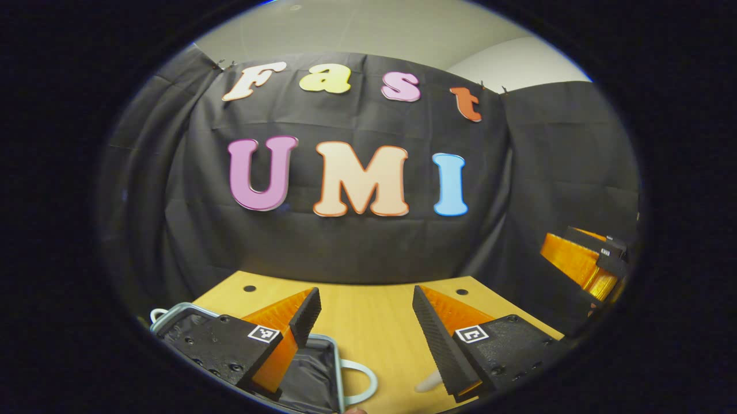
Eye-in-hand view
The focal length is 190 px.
1. Guess how far the spot at [423, 119] is from the lens.
66.7 centimetres.
2. How far does the camera sit from the spot at [261, 150]?
56.9 centimetres.
3. Where along the depth axis is the spot at [280, 125], counting from the camera?
57.4 centimetres.
4. How far away does the spot at [367, 137] sit from the point where this was shot?
63.6 centimetres.
5. Tell me the distance between the camera and the spot at [280, 272].
66.0 centimetres.
6. what depth is the spot at [283, 264] at
65.3 centimetres.
7. Camera distance of the spot at [447, 171]?
68.7 centimetres.
